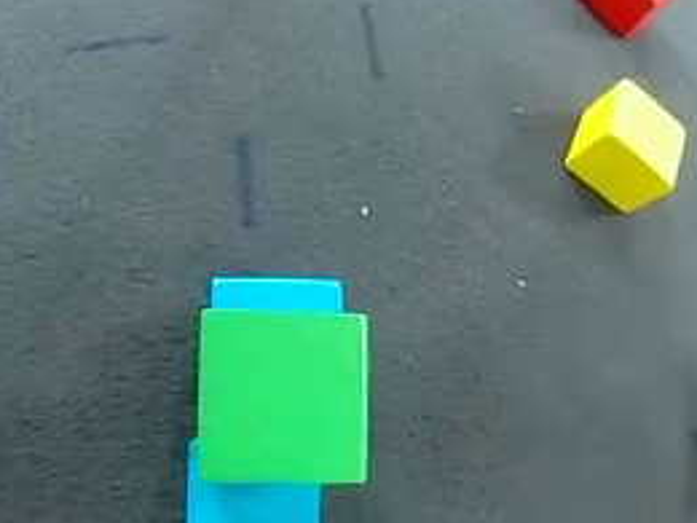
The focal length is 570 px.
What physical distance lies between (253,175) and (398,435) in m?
0.088

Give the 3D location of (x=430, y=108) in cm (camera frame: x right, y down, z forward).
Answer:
(2.9, -5.3, 18.9)

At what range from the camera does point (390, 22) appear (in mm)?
199

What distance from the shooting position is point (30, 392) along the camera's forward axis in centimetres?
13.8

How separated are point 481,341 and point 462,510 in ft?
0.167

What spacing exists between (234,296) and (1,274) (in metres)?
0.078

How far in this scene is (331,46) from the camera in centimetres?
19.0

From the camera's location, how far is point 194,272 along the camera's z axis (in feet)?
0.515

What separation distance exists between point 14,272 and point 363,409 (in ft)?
0.378

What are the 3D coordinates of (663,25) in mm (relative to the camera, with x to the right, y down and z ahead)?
(161, -131, 241)

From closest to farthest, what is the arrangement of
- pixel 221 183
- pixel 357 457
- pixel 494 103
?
pixel 357 457 < pixel 221 183 < pixel 494 103

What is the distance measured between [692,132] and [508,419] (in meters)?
0.167

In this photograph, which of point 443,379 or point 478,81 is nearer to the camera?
point 443,379

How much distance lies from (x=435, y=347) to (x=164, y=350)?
0.256ft

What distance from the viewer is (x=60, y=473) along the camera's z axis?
13.3cm

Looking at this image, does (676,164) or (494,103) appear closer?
(676,164)

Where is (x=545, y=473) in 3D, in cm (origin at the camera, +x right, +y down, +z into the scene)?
(6.3, 6.2, 16.0)

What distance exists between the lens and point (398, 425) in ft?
0.510

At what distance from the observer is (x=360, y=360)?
99 millimetres

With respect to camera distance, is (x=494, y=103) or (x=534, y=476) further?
(x=494, y=103)

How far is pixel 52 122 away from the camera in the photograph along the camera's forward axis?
0.163 meters

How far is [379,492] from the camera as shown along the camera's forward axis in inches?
5.86

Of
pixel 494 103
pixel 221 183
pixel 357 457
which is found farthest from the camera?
pixel 494 103
